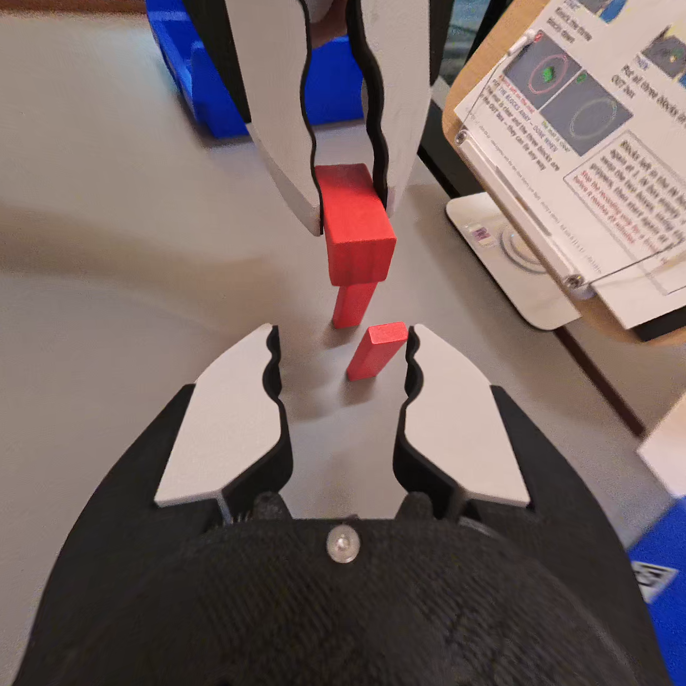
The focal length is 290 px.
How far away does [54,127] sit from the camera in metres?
0.360

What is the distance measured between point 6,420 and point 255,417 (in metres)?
0.286

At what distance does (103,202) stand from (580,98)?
1.587ft

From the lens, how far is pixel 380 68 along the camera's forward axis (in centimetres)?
11.4

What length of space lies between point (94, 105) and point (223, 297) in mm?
353

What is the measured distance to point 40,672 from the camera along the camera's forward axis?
0.040 meters

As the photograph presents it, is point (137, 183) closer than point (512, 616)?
No

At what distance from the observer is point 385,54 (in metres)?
0.112

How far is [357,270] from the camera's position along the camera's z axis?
14.5 cm

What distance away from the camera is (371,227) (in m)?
0.134

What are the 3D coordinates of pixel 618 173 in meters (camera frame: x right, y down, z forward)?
(0.221, -0.136, 0.231)

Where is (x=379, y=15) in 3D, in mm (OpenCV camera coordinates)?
(13, -120, 105)

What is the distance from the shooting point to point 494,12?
67.02 inches

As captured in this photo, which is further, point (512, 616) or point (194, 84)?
point (194, 84)

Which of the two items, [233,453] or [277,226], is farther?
[277,226]

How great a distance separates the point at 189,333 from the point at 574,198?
1.213 feet

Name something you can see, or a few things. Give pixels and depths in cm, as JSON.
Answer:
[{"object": "large red block", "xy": [356, 226], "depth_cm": 13.4}, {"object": "desk", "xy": [111, 223], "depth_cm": 31.7}]

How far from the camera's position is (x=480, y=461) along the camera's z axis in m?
0.068
